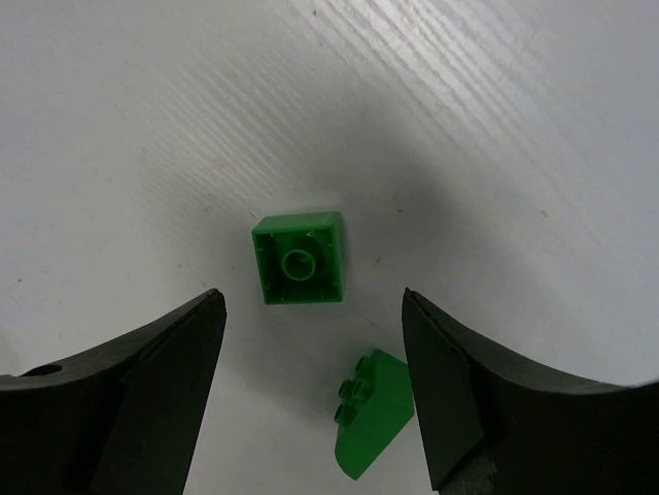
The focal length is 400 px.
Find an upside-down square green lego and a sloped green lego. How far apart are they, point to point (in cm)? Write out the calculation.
Upside-down square green lego: at (300, 259), depth ≈ 15.9 cm
Sloped green lego: at (376, 411), depth ≈ 16.6 cm
Gap across the image ≈ 7.0 cm
Depth gap = 16.6 − 15.9 = 0.7 cm
Straight-line distance = √(gap across the image² + depth gap²) = √(7.0² + 0.7²) = 7.0 cm
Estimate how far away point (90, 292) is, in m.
0.20
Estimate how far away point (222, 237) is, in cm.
17.9
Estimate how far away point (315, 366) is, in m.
0.20
